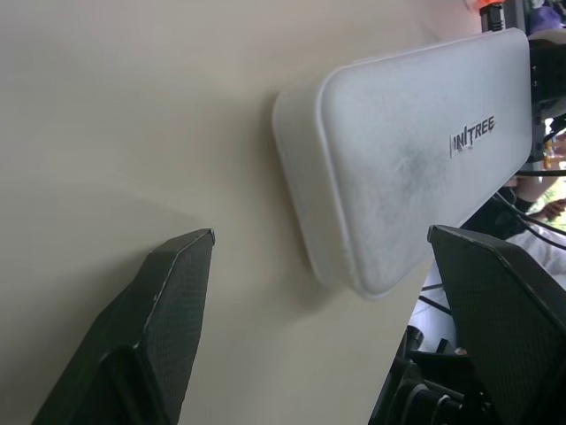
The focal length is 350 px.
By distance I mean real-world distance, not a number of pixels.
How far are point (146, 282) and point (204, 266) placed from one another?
0.071 feet

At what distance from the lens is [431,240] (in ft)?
0.317

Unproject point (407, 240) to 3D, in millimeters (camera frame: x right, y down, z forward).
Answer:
(43, 9, 121)

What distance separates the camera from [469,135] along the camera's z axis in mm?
154

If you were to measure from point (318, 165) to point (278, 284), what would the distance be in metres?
0.049

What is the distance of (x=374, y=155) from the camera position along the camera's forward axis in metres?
0.107

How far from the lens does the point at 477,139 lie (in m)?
0.162

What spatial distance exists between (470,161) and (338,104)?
9.2 cm

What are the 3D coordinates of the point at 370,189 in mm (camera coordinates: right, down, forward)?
(27, -7, 107)

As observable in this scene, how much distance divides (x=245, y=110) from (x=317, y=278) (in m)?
0.071

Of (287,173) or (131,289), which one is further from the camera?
(287,173)

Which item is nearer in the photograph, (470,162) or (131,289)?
(131,289)

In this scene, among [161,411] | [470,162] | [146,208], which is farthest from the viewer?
[470,162]

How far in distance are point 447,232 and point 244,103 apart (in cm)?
7.6

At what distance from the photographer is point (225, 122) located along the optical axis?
11.3cm

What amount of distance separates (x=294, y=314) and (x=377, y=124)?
0.075 metres

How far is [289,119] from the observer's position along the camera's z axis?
0.347 ft

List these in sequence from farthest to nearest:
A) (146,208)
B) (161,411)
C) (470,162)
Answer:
(470,162) > (146,208) > (161,411)

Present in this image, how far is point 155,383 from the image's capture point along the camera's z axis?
0.198 ft

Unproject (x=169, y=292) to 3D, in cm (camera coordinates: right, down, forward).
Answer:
(-2.2, 1.5, 6.8)

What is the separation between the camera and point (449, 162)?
0.464 feet

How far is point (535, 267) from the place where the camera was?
0.223 feet

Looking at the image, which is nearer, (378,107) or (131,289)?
(131,289)
